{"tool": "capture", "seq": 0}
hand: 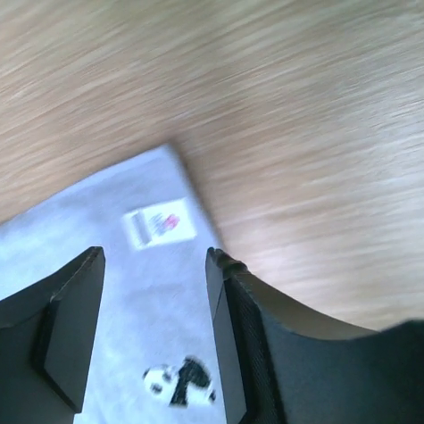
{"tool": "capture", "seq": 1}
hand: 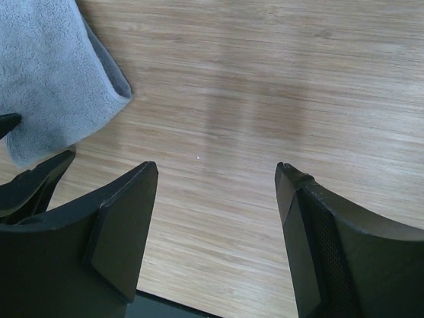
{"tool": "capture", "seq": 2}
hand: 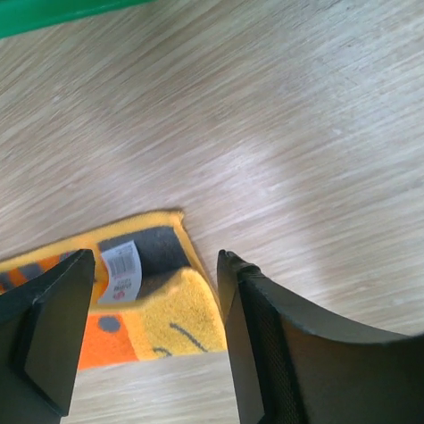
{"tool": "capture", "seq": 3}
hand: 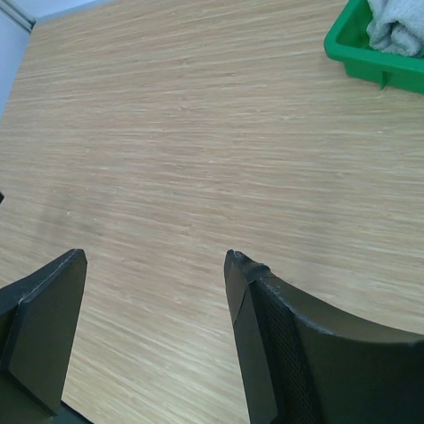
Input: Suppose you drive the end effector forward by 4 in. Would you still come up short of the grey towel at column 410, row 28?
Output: Yep
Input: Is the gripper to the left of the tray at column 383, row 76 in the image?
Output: Yep
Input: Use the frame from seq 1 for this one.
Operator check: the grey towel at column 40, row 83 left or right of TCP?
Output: Left
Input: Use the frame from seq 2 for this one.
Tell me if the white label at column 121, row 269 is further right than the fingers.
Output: Nope
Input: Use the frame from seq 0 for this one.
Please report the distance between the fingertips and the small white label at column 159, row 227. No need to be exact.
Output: Approx. 4 in
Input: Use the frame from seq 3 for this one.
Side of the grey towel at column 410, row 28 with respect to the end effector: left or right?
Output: Right
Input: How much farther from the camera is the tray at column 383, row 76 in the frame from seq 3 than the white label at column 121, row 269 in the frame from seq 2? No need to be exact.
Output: 3 in
